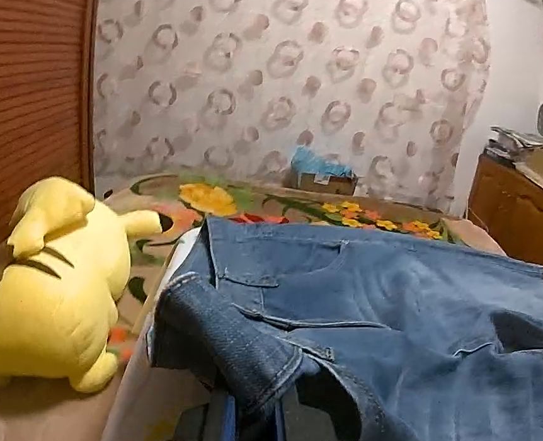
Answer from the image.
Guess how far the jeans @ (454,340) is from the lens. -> Around 0.30 m
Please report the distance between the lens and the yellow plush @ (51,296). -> Around 0.43 m
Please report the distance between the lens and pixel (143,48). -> Around 1.85 m
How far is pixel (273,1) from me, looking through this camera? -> Around 1.82 m
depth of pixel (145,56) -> Around 1.86 m
